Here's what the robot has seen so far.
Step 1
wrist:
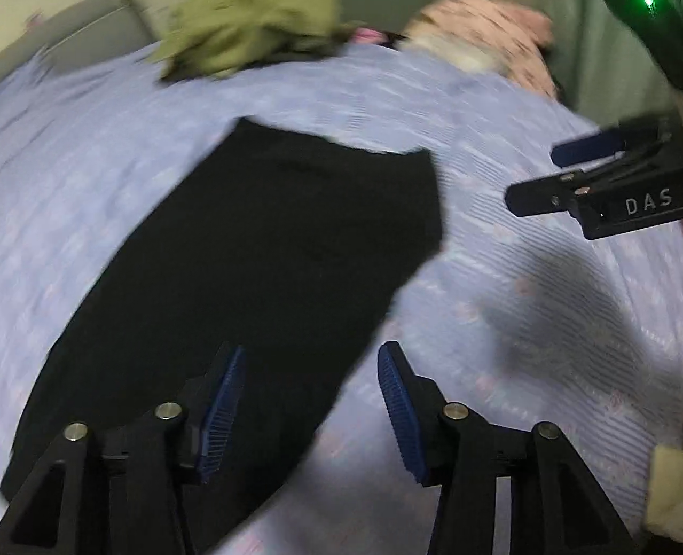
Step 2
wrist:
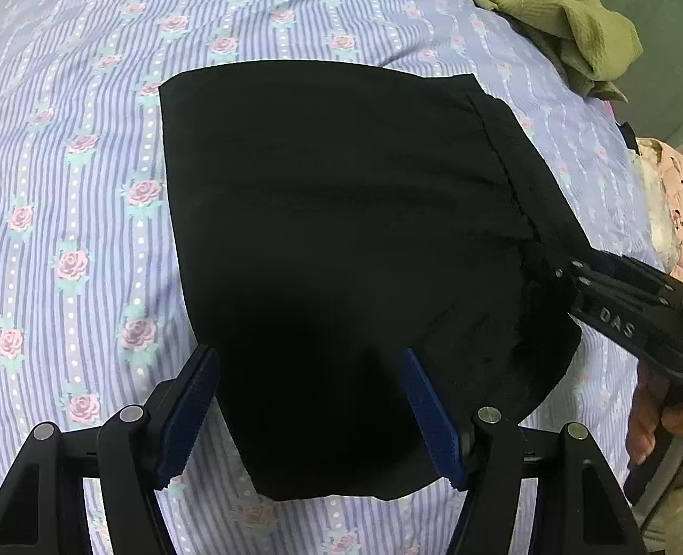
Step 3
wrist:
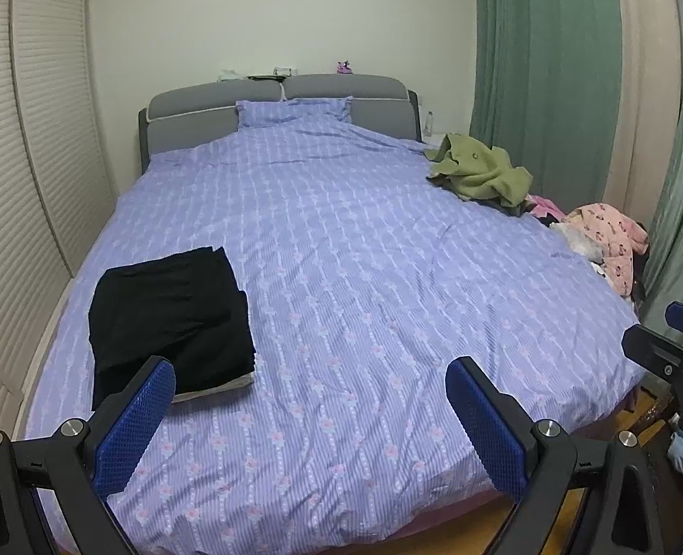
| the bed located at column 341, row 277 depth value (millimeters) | 831 |
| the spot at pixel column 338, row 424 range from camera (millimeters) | 539 |
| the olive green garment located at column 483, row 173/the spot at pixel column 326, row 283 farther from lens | olive green garment located at column 483, row 173 |
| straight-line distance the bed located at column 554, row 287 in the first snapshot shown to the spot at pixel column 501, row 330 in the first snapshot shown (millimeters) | 79 |
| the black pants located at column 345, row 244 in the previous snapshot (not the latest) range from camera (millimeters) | 190 |
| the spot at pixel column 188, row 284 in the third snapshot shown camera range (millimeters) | 553 |
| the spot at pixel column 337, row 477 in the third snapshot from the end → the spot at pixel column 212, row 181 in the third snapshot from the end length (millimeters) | 315 |
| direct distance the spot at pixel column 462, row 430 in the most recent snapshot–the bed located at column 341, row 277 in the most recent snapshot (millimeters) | 471 |
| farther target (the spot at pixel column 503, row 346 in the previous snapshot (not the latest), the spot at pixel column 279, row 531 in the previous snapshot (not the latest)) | spot at pixel column 503, row 346 in the previous snapshot (not the latest) |
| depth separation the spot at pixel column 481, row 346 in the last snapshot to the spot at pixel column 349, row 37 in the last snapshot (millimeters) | 1171 |
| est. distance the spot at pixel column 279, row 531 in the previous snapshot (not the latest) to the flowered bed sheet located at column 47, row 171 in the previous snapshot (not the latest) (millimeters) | 284 |
